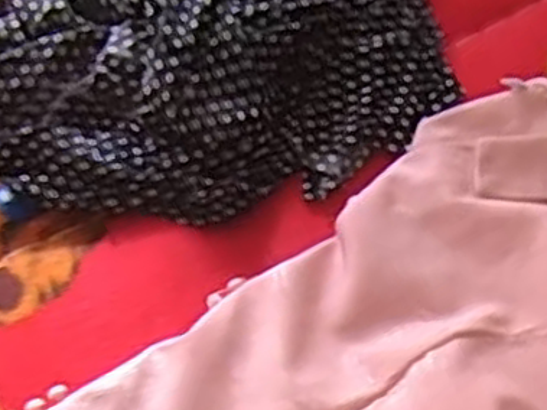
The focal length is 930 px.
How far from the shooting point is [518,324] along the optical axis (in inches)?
20.79

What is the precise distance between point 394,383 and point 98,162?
239 mm

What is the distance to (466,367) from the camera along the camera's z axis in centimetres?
49.8

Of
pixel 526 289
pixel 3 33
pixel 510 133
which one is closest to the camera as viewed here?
pixel 526 289

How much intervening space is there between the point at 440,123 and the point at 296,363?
0.196 metres

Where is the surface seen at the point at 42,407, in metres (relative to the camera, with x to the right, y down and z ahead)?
(-0.125, 0.110, 0.516)

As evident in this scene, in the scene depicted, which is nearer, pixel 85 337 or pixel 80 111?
pixel 85 337

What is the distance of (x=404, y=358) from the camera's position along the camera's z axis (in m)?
0.516

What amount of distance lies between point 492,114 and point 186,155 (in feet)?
0.649

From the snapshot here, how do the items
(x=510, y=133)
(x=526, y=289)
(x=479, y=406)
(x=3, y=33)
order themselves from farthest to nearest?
(x=3, y=33) → (x=510, y=133) → (x=526, y=289) → (x=479, y=406)

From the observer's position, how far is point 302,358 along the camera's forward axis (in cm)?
51.9

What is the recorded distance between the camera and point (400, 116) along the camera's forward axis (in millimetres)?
628

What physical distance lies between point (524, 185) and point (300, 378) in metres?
0.193

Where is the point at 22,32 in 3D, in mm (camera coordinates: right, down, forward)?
(-165, -113, 660)

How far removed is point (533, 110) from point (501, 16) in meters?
0.125

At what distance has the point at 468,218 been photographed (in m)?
0.554

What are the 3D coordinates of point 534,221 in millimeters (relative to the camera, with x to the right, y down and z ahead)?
(154, 9, 542)

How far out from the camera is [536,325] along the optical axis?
0.520 m

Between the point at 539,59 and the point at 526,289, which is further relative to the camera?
the point at 539,59

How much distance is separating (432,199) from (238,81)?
146 millimetres

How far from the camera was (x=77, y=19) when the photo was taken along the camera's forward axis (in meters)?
0.659

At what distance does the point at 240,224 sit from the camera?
0.601m

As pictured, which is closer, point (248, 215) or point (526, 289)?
point (526, 289)
